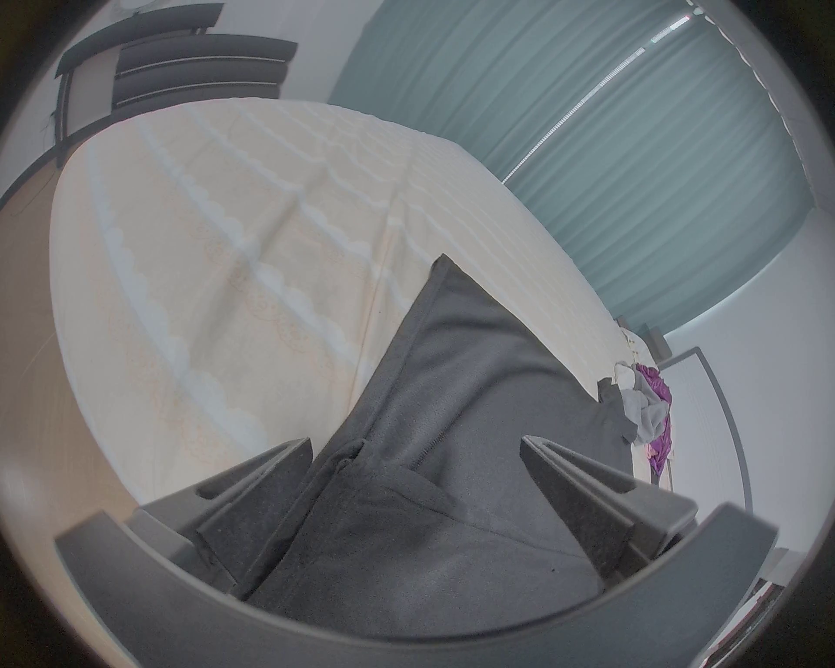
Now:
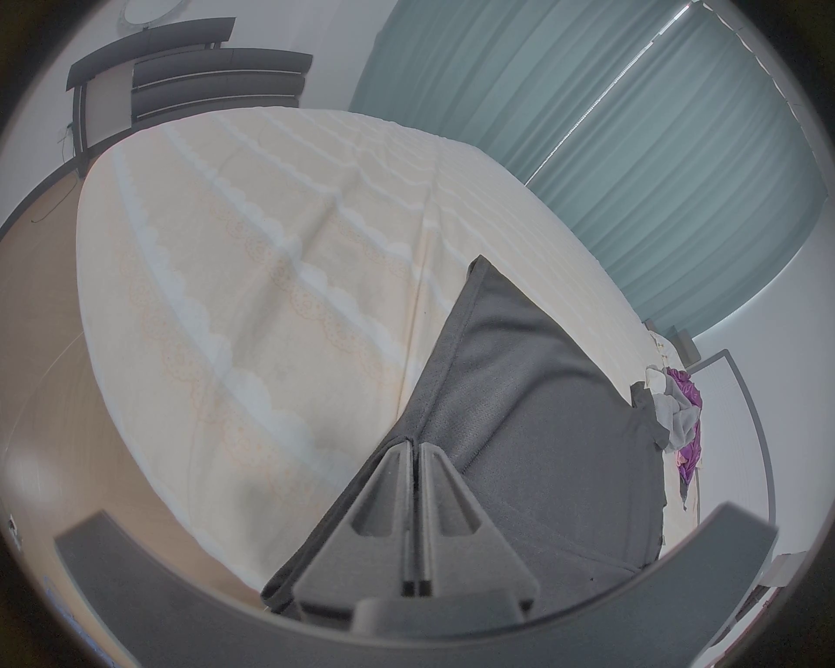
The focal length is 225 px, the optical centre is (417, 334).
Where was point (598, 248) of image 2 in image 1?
[573, 245]
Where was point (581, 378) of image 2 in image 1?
[544, 375]
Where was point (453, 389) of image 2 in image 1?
[405, 388]
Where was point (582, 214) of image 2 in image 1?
[559, 211]
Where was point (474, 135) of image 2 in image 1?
[455, 130]
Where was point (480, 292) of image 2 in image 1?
[440, 290]
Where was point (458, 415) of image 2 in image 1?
[409, 413]
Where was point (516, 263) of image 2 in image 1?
[483, 261]
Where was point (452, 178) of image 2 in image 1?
[424, 174]
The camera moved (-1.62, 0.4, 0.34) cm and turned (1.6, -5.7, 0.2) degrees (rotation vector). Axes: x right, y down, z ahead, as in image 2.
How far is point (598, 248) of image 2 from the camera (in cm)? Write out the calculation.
In image 1: (573, 245)
Lens distortion: too large to triangulate
Estimated depth ≈ 117.2 cm
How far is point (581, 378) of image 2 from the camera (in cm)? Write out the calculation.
In image 1: (544, 375)
Lens distortion: too large to triangulate
Estimated depth ≈ 22.9 cm
